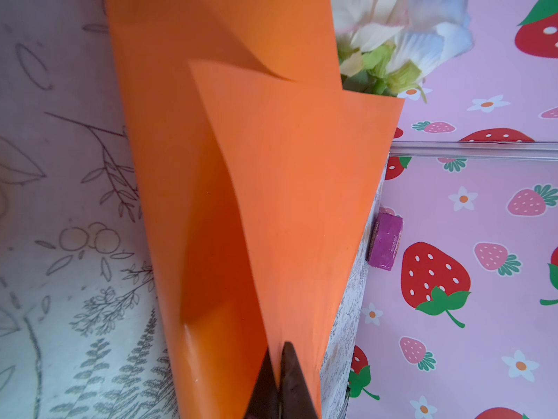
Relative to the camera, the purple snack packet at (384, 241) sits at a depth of 57.8 centimetres.
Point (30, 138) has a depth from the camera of 7.2 centimetres.
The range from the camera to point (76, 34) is 7.8 centimetres.
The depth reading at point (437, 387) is 60.0 centimetres.
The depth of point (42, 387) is 8.0 centimetres.
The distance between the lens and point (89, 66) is 8.2 centimetres.
